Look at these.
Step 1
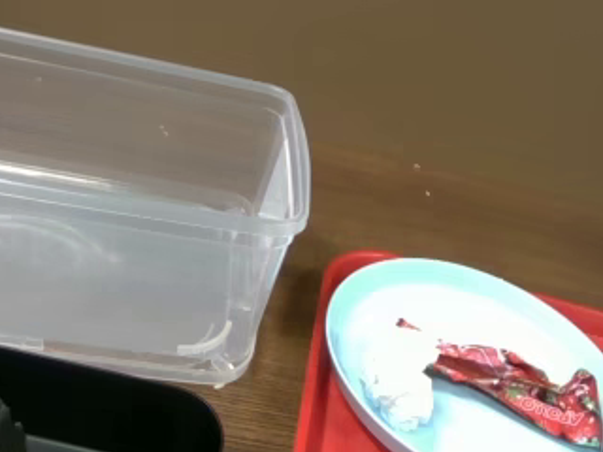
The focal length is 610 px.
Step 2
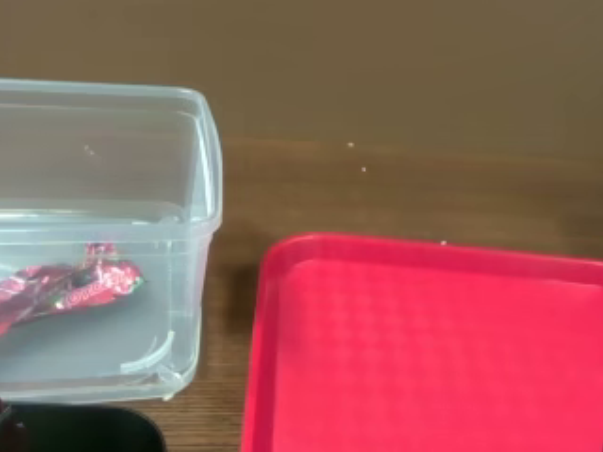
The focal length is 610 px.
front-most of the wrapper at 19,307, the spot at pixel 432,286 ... The wrapper at 19,307
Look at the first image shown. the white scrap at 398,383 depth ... 13 in
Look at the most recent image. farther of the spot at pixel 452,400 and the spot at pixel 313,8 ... The spot at pixel 313,8
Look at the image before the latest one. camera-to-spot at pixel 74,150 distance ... 17 in
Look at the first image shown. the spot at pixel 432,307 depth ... 16 in
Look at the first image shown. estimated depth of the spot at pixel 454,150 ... 25 in
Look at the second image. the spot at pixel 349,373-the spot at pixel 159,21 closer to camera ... The spot at pixel 349,373
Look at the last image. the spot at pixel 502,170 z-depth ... 24 in
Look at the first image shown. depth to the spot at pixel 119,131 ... 17 in
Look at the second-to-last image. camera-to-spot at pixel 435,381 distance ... 14 in
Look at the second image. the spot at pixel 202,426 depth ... 12 in
